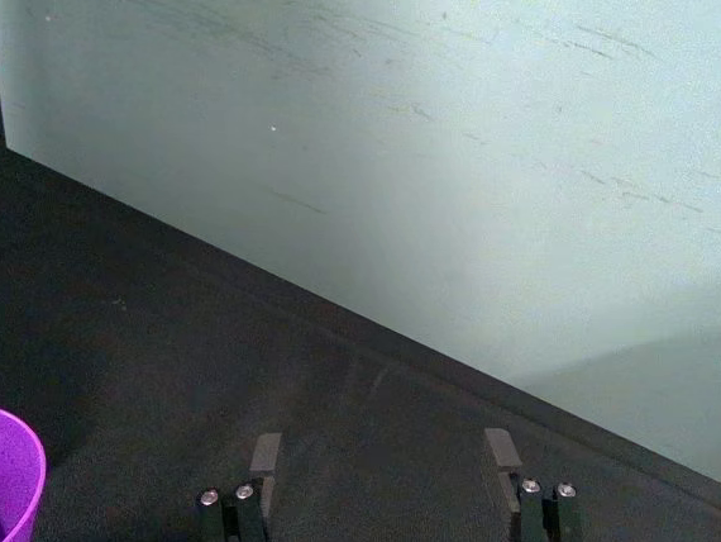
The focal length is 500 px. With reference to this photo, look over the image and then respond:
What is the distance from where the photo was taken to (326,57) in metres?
0.64

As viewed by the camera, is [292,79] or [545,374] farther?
[545,374]

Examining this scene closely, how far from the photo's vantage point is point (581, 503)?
0.32m

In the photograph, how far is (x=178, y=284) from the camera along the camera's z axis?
37.6cm

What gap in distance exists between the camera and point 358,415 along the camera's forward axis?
1.055 ft

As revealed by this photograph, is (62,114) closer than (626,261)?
No

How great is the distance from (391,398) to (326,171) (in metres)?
0.43

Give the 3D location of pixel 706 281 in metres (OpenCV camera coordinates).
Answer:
(0.421, 0.013, 0.612)

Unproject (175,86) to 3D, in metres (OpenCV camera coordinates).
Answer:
(-0.273, -0.272, 0.721)

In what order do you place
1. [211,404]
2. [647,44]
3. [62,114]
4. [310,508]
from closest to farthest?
[310,508] < [211,404] < [647,44] < [62,114]

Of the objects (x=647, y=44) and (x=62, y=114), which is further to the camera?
(x=62, y=114)

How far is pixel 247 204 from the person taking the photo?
75.8 cm

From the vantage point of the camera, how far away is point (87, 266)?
0.36 m

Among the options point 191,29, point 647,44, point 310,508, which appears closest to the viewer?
point 310,508

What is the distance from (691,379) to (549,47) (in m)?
0.46

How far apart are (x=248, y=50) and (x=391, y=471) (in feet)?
1.93

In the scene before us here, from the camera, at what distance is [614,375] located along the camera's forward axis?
0.69 metres

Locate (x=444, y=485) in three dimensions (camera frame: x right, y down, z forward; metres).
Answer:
(0.050, 0.127, 0.297)

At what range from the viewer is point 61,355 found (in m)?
0.29

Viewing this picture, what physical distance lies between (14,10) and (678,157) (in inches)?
37.98

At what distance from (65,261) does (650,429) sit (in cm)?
75.2

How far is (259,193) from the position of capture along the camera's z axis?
74.4cm

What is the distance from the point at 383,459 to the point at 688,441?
0.60 metres
